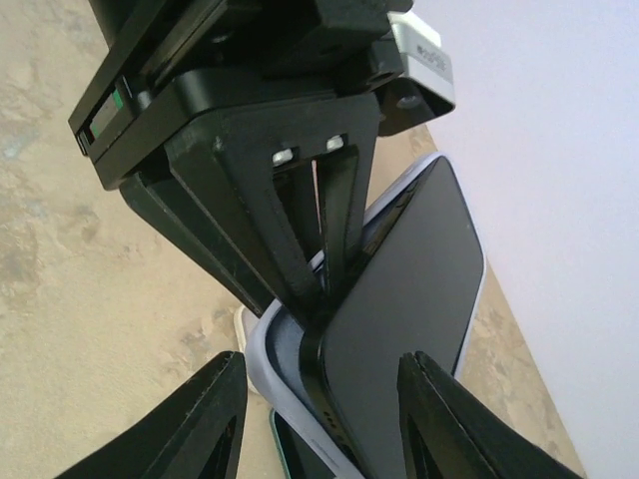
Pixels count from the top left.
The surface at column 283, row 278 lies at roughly 104 mm from the camera.
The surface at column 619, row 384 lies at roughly 456 mm from the camera.
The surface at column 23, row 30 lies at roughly 325 mm from the camera.
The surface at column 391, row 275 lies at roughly 130 mm from the camera.
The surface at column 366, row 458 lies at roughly 104 mm from the camera.
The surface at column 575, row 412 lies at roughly 499 mm from the camera.
